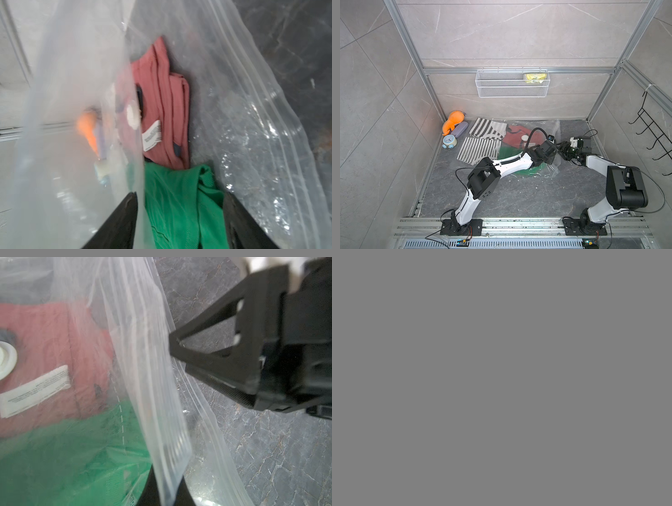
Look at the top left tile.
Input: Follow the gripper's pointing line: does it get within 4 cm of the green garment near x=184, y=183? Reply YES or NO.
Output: NO.
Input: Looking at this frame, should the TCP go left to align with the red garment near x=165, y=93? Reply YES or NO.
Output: YES.
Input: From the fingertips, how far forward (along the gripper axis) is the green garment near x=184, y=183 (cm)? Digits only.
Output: 8.8
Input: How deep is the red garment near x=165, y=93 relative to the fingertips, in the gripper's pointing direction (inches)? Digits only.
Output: 6.6
